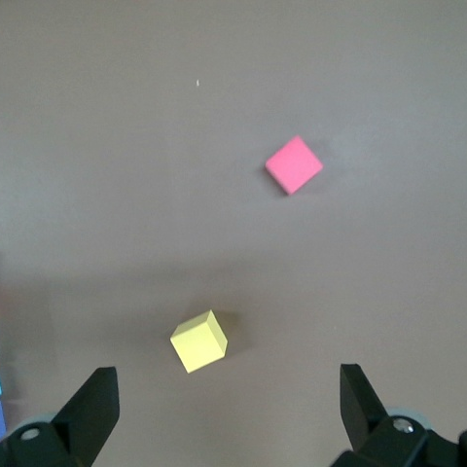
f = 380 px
<question>If the camera image were flipped horizontally, on which side of the pink block at (294, 164) would the yellow cube at (198, 341) appear, right or left?
(1) left (2) right</question>
<answer>2</answer>
<question>Sweeping your gaze from the left side of the picture, which of the yellow cube at (198, 341) or the pink block at (294, 164) would you notice earlier?
(1) the pink block (2) the yellow cube</question>
<answer>2</answer>
